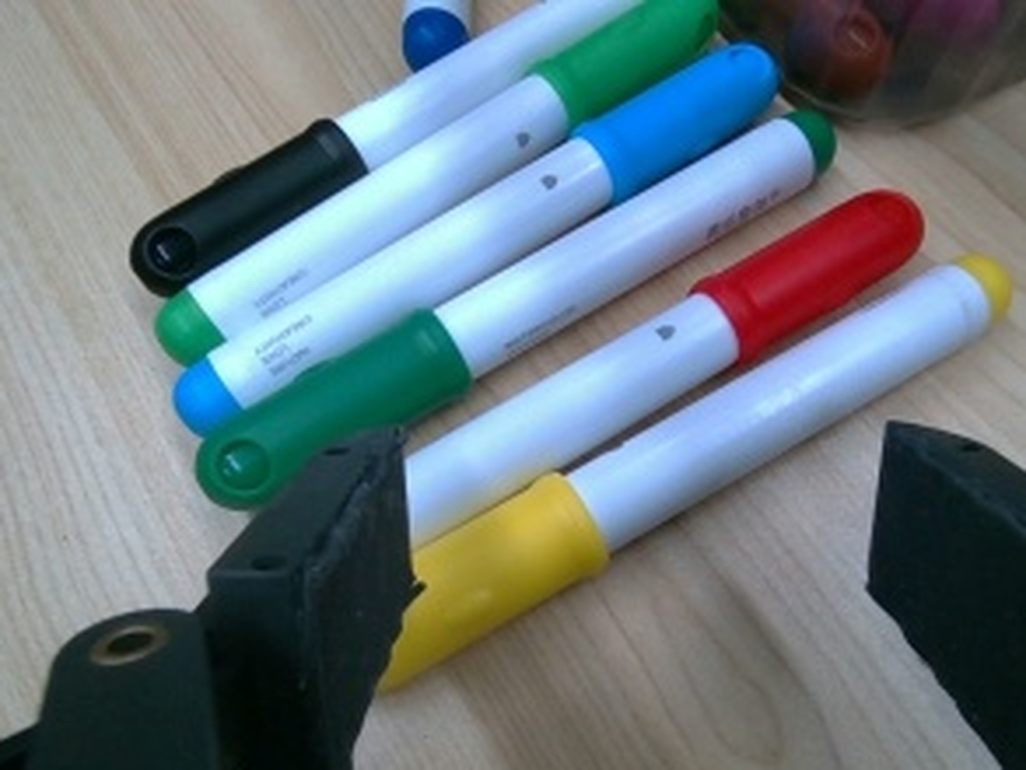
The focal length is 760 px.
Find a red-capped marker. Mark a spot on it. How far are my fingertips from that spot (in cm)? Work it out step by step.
Where the fingertips would meet: at (636, 465), depth: about 11.2 cm
Red-capped marker: at (803, 278), depth: about 13.6 cm
Ahead = object depth - fingertip depth = 13.6 - 11.2 = 2.4 cm
Right of the fingertips: about 3.2 cm
Down from the fingertips: about -3.2 cm
Straight-line distance = sqrt(ahead^2 + right^2 + down^2) = sqrt(2.4^2 + 3.2^2 + (-3.2)^2) = 5.1 cm
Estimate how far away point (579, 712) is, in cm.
12.0
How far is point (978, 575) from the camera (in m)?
0.076
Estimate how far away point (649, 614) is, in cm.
12.6
